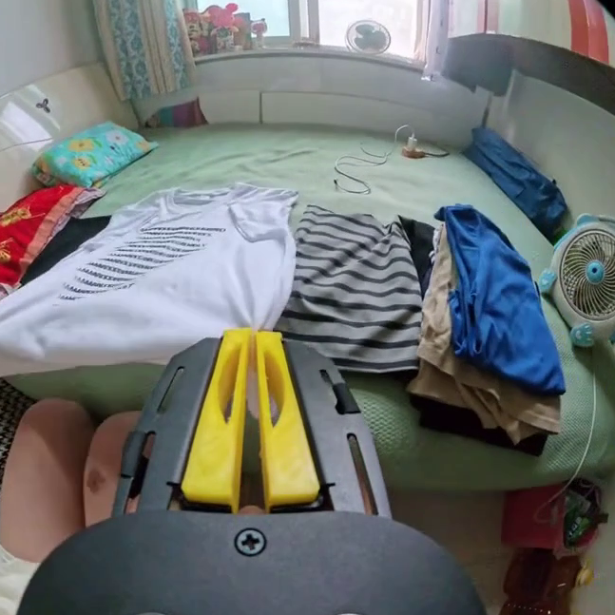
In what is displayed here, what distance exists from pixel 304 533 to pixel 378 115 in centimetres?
168.4

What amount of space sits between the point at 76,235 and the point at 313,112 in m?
1.310

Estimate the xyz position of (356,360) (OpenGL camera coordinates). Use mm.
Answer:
(69, -71, -358)

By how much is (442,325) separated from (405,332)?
2.68 inches

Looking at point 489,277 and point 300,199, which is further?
point 300,199

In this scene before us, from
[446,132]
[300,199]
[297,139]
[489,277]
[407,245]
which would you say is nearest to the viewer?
[489,277]

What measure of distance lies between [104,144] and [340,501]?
1.371 m

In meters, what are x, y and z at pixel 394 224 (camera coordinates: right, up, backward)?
(0.173, 0.162, -0.502)

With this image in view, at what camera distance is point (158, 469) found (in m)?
0.052

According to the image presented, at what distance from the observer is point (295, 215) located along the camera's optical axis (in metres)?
0.618

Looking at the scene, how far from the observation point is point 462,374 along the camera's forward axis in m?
0.301

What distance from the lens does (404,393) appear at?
0.352 m

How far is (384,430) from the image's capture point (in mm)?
327

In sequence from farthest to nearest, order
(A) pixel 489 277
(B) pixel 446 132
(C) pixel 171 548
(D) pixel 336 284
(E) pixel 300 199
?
(B) pixel 446 132 → (E) pixel 300 199 → (D) pixel 336 284 → (A) pixel 489 277 → (C) pixel 171 548

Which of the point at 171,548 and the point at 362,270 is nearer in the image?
the point at 171,548

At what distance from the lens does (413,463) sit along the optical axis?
319 millimetres

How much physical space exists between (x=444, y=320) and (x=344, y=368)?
0.145 meters

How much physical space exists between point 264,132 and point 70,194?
3.010 ft

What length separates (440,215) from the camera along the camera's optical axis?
413 mm

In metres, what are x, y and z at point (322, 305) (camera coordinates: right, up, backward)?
(0.024, 0.004, -0.408)

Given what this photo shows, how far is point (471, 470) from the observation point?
12.58 inches

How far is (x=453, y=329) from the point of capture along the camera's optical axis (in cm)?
31.1

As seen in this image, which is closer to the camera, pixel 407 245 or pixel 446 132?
pixel 407 245
